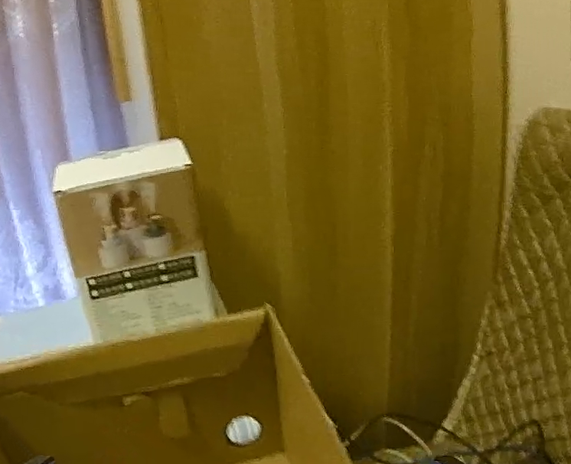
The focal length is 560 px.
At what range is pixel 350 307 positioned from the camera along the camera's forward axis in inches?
32.77

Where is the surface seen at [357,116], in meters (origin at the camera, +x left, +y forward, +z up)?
(-0.093, 0.735, 0.151)

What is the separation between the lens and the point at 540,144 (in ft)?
2.205

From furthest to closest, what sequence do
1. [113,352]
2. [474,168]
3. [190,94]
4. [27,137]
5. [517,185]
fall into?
[27,137], [474,168], [517,185], [190,94], [113,352]

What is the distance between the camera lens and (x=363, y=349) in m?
0.871

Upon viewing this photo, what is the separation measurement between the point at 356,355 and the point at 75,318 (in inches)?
17.11

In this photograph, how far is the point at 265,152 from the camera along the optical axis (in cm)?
71.0

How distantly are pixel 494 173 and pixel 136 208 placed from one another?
56.0cm

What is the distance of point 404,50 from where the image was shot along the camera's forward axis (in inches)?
28.56

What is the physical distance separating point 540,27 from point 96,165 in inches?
23.47

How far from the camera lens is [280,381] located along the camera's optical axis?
1.246ft

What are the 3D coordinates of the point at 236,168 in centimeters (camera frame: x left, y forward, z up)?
(5.9, 70.5, 7.8)

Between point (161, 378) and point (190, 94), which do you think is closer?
point (161, 378)

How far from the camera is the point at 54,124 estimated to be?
138.0 cm

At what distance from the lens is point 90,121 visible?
1.406m

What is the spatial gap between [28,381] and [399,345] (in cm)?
66.1

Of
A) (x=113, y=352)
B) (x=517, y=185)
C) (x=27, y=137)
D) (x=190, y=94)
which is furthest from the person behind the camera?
(x=27, y=137)

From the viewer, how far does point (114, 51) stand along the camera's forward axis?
3.153 feet

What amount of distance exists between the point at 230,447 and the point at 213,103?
41.4 centimetres

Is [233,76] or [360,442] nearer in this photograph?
[233,76]

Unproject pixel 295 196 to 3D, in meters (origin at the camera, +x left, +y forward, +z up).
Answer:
(-0.014, 0.744, 0.046)

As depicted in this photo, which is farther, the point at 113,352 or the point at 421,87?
the point at 421,87

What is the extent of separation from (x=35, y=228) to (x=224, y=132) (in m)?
0.988
